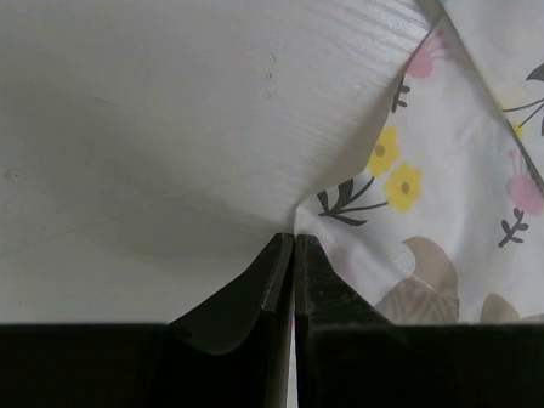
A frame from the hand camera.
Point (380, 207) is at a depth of 5.5 in.
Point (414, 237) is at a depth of 5.5 in.
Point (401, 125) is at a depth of 5.2 in.
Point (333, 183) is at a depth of 5.5 in.
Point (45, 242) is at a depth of 5.9 in.
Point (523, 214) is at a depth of 5.5 in.
